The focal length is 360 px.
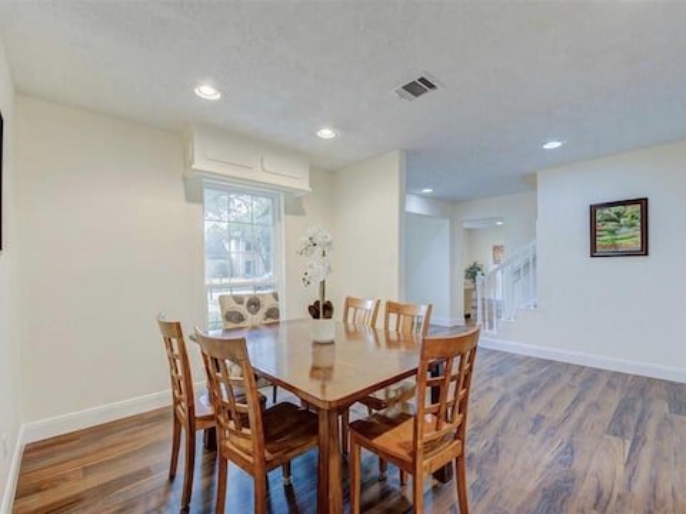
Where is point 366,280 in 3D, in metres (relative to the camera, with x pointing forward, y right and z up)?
(3.89, 0.27, -0.26)

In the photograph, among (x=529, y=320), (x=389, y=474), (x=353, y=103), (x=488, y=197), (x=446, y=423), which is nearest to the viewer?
(x=446, y=423)

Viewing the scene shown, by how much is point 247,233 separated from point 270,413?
2.30 m

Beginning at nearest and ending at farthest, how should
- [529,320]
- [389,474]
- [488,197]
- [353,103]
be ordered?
[389,474] < [353,103] < [529,320] < [488,197]

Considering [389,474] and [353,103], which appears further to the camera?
[353,103]

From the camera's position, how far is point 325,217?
4.26 metres

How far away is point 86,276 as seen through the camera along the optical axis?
110 inches

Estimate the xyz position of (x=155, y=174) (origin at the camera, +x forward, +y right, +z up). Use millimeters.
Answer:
(3110, -1572, 693)

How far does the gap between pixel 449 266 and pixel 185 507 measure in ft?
18.1

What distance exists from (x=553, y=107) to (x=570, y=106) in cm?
12

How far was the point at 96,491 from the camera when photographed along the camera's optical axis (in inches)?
77.6

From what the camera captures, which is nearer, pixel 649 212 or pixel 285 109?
pixel 285 109

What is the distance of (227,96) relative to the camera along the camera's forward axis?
2.50 metres

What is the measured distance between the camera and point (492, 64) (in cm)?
202

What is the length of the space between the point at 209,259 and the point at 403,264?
191 cm

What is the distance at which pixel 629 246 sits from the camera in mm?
3498

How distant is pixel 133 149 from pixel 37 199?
740 millimetres

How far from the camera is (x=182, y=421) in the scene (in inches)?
76.1

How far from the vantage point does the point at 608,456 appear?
2087mm

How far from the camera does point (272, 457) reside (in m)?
1.49

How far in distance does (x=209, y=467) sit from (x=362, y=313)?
4.94 ft

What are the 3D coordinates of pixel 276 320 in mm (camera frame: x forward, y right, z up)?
(3028, -548, -532)

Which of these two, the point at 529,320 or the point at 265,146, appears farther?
the point at 529,320
